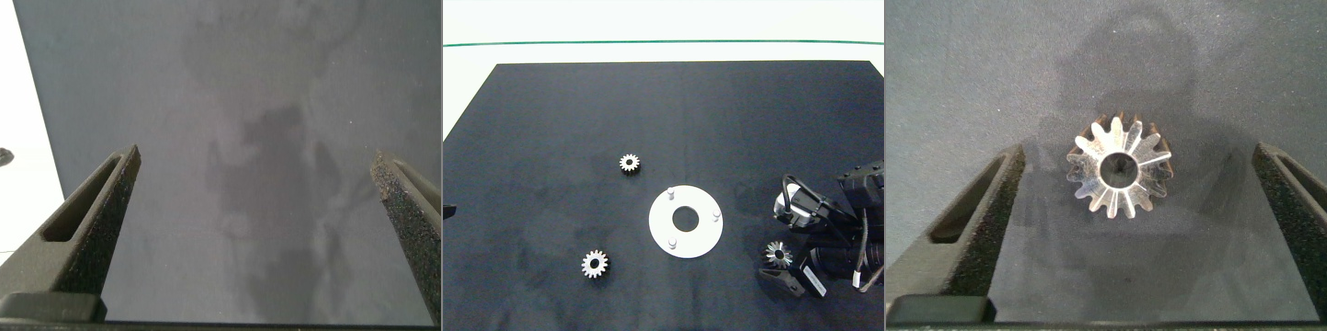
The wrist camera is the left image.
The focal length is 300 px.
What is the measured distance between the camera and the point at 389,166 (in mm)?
108

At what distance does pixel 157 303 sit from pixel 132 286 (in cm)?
3.7

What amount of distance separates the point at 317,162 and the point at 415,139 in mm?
93

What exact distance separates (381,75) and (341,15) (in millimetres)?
66

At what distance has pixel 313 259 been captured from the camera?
1.033 feet

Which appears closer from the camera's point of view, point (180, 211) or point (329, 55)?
point (329, 55)

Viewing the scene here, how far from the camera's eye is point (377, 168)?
0.12 metres

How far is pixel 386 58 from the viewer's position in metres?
0.27

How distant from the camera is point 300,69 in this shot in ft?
0.93

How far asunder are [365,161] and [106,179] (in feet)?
0.84

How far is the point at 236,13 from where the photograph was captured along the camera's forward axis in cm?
28.2

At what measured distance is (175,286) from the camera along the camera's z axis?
35.2cm

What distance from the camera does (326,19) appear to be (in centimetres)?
26.9

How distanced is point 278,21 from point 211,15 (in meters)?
0.07

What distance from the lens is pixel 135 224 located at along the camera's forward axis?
1.134 ft

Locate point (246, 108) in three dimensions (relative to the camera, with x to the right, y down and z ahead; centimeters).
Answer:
(2.6, -5.8, 29.8)

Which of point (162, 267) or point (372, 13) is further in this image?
point (162, 267)

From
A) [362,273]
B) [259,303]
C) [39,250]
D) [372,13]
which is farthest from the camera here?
[259,303]

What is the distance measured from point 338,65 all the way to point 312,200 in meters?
0.13

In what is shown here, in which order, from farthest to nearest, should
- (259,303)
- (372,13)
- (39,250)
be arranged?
(259,303), (372,13), (39,250)

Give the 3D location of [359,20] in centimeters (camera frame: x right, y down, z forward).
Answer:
(12.7, -13.2, 26.5)

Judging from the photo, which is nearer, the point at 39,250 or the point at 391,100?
the point at 39,250

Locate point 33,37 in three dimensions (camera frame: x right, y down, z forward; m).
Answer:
(-0.199, -0.137, 0.322)
